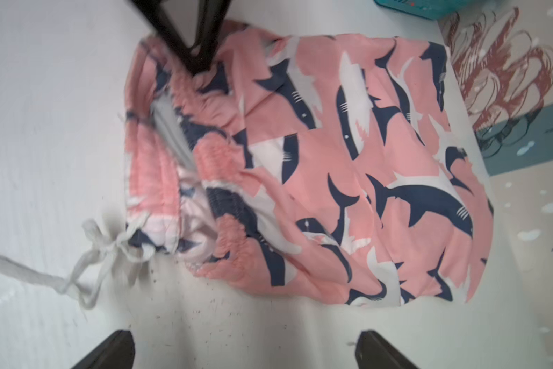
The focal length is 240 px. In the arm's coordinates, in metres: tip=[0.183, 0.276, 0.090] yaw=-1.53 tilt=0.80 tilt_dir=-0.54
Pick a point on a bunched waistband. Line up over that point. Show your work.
Bunched waistband: at (219, 170)
Spot straight below the gripper: (186, 303)
Gap right in the image ~ 0.008 m
Gap up in the image ~ 0.083 m
Image right, in the arm's axes = (cos(yaw), sin(yaw)) = (cos(-1.53), sin(-1.53)) = (0.041, -0.999)
Image up, in the arm's axes = (-sin(yaw), cos(yaw)) = (0.999, 0.041)
Move = gap right * image right + gap up * image up = 0.008 * (0.041, -0.999) + 0.083 * (0.999, 0.041) = (0.083, -0.005) m
New position = tip + move = (0.183, 0.276) + (0.083, -0.005) = (0.266, 0.271) m
Distance to move = sqrt(0.083**2 + (-0.005)**2) = 0.083 m
Lined up to begin with (within 0.02 m)? 0.083 >= 0.02, so no
